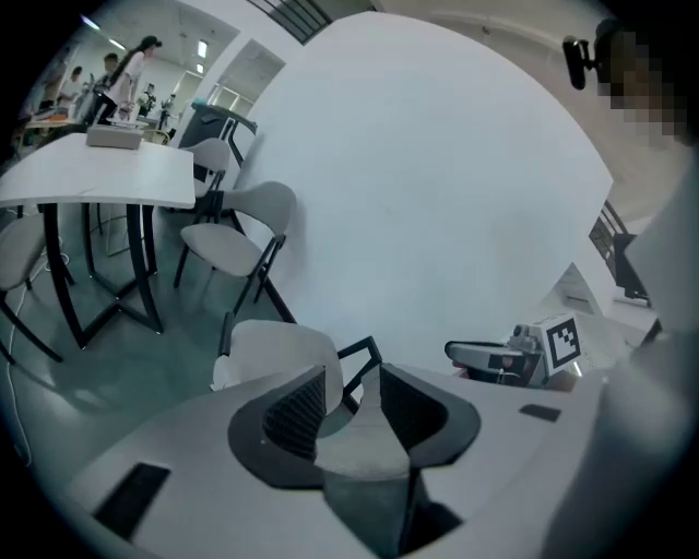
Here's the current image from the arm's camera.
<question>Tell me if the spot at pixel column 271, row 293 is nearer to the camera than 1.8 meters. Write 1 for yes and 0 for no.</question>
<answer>1</answer>
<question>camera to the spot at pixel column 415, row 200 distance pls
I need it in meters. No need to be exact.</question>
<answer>Around 0.70 meters</answer>
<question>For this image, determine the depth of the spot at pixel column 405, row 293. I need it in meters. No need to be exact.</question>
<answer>Around 0.74 meters</answer>
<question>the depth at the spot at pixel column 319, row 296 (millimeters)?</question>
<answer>Around 989 millimeters</answer>
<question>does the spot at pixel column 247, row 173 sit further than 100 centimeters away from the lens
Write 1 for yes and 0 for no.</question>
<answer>1</answer>
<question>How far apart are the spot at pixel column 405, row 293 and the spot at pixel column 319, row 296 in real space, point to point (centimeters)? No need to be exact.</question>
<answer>Around 51 centimeters</answer>
